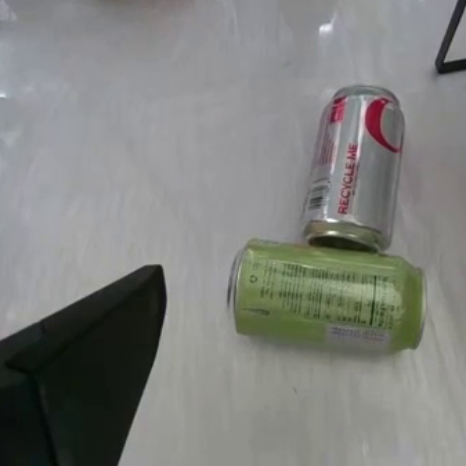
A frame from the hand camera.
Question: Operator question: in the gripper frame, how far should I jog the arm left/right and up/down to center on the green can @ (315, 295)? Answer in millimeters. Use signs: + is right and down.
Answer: (+11, +86)

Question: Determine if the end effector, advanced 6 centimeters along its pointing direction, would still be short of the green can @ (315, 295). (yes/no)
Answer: Yes

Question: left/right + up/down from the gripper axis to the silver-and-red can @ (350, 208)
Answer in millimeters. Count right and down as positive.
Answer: (+35, +43)

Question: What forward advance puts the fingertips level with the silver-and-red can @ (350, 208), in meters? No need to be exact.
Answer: 0.18

